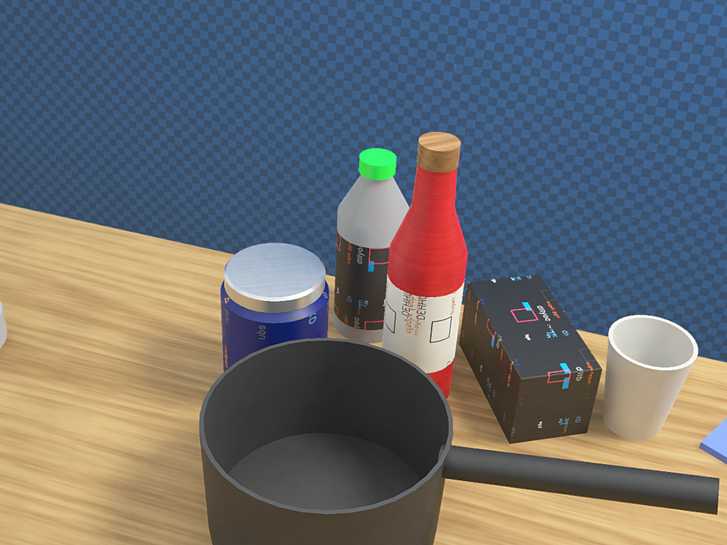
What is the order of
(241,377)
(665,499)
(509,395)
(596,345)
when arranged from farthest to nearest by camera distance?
(596,345) > (509,395) > (241,377) > (665,499)

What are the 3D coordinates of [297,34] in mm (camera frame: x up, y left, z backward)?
(292, 81, -1227)

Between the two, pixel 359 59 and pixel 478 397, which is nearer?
pixel 478 397

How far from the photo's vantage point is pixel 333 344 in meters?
0.741

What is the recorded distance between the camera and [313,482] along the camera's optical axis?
2.443ft

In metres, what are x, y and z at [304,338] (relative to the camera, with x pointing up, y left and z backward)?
(-0.051, 0.045, -0.774)

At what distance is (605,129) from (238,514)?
0.726 meters

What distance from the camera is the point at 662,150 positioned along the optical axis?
116.6 cm

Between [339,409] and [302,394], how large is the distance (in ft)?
0.106

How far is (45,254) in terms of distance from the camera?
0.980 m

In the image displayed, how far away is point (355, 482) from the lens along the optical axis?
74.7 cm

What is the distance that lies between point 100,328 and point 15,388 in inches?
3.86

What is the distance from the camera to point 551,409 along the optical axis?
782mm

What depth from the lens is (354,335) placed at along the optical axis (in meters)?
0.888

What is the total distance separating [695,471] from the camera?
77.9 centimetres

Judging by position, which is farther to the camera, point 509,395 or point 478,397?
point 478,397

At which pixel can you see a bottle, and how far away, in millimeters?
(366,247), 833 millimeters

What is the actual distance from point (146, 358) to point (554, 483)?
38.9cm
